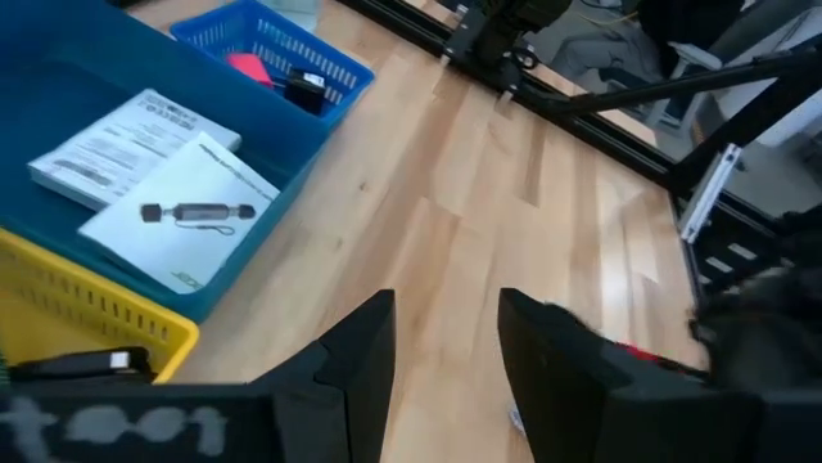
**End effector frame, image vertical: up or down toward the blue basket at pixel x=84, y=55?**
up

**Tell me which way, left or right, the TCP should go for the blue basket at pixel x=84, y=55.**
left

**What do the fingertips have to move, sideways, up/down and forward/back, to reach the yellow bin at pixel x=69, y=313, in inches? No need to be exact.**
8 to the left; 3 down; 4 forward

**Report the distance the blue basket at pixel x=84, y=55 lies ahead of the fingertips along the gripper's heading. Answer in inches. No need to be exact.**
11

